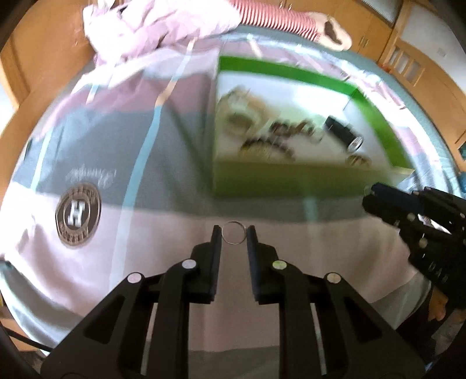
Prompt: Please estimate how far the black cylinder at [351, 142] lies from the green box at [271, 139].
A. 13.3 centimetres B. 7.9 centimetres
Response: A.

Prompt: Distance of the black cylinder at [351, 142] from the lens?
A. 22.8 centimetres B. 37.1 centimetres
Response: A.

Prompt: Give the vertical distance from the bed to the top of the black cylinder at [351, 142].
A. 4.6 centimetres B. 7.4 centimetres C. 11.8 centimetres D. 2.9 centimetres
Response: D.

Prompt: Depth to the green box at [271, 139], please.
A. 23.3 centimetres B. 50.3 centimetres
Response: A.

